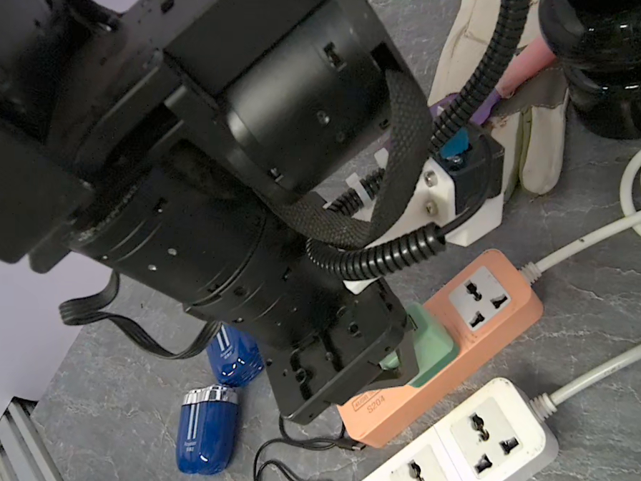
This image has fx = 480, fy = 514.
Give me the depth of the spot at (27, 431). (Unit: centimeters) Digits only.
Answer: 65.4
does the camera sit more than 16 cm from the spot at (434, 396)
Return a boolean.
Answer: true
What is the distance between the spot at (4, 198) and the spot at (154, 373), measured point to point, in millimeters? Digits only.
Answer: 453
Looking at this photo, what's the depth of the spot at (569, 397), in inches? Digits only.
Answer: 11.4
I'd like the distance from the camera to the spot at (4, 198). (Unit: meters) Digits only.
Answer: 0.136
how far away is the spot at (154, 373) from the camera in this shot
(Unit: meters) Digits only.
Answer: 0.552
